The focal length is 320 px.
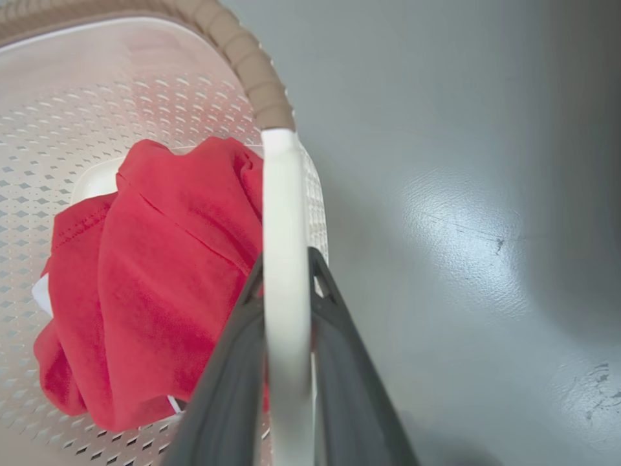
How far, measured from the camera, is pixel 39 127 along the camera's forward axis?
0.640 ft

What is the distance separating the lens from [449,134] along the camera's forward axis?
0.214 metres

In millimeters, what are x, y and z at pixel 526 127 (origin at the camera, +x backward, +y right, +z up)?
(-204, 131, 64)

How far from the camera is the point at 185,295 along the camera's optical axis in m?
0.152

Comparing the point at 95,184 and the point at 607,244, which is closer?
the point at 607,244

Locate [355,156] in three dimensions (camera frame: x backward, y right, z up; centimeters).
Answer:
(-23.0, 3.1, 5.4)

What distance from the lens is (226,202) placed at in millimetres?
157

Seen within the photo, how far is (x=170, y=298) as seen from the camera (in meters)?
0.153

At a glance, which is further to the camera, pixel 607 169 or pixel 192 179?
pixel 607 169

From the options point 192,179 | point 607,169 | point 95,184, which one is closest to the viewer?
point 192,179

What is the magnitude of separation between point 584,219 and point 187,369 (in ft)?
0.782

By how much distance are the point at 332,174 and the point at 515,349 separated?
16.5cm

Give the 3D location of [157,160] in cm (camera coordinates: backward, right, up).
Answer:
(-16.5, -8.3, 4.0)

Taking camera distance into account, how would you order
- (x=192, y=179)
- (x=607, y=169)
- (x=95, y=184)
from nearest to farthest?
(x=192, y=179) < (x=607, y=169) < (x=95, y=184)

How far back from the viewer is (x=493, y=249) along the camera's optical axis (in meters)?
0.212

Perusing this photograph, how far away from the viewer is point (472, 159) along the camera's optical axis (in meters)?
0.212

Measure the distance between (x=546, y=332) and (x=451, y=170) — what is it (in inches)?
4.57

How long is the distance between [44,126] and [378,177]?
0.233 meters

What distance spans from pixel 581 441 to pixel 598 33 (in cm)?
24.6

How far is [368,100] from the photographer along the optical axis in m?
0.225

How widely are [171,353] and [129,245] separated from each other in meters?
0.059

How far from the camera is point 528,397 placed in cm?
21.4
